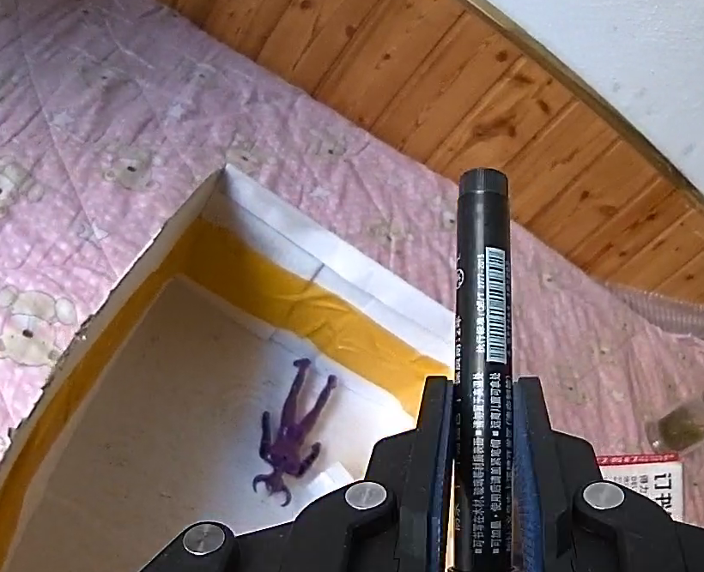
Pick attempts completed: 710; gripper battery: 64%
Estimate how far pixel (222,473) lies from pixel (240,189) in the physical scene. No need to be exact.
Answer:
18 centimetres.
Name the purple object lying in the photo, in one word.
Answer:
Figurine
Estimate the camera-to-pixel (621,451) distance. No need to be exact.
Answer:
56 centimetres.
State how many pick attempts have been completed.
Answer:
710 pick attempts
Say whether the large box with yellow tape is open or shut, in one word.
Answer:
Open
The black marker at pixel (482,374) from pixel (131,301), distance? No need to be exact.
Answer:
24 centimetres.
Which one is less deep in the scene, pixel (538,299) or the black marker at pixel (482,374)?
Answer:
The black marker at pixel (482,374).
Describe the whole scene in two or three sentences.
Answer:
A black gripper holds a black marker upright, with white Chinese text and a barcode on its side. Behind it, an open box lined with yellow tape holds a small purple horned figure, resting on a pink quilt printed with teddy bears. Wooden planks and a pale surface are visible at the top, and a red and white packet with Chinese text is at the right.
